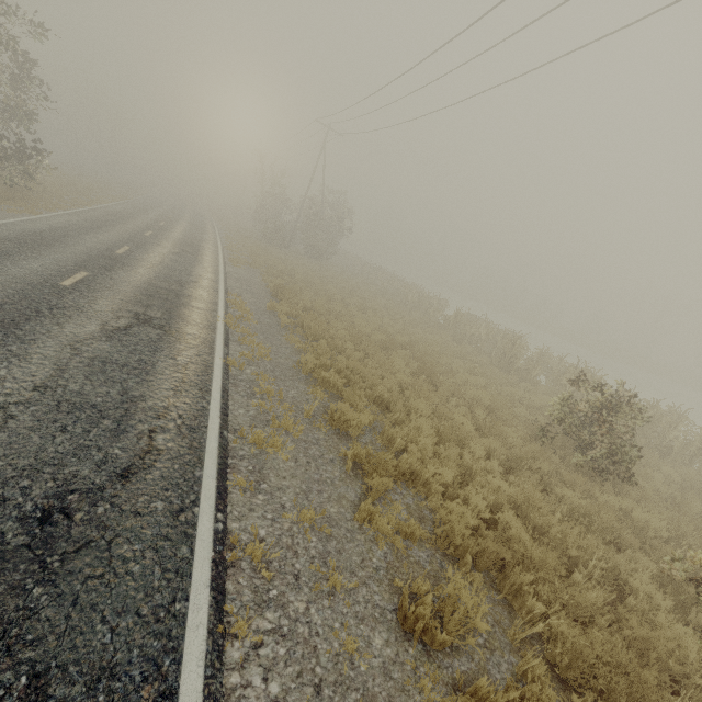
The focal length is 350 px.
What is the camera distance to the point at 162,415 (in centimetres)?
530

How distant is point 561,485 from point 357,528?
5376 millimetres

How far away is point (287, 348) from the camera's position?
33.6 ft

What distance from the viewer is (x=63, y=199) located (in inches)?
839

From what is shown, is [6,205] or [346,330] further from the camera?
[6,205]

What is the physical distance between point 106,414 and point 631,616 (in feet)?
24.6

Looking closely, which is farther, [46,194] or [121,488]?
[46,194]

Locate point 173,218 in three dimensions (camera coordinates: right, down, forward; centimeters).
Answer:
(-1397, -1042, 2767)

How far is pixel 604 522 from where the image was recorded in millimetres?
6328

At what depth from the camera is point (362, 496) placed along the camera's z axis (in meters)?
5.40

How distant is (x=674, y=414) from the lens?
552 inches

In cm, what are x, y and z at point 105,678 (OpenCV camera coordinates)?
(-173, 231, 248)

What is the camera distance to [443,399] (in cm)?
1038

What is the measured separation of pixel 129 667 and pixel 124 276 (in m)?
10.5

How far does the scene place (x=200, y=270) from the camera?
14750mm

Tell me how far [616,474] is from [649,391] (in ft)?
92.9

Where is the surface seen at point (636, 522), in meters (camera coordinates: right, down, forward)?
(5.82, 3.49, 7.14)

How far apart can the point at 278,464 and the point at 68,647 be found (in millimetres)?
3062

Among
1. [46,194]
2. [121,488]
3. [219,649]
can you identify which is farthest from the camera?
[46,194]

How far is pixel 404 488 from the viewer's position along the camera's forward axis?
5.92m

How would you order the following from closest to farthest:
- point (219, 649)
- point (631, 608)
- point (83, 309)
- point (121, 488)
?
point (219, 649) → point (121, 488) → point (631, 608) → point (83, 309)

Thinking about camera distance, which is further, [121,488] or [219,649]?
[121,488]
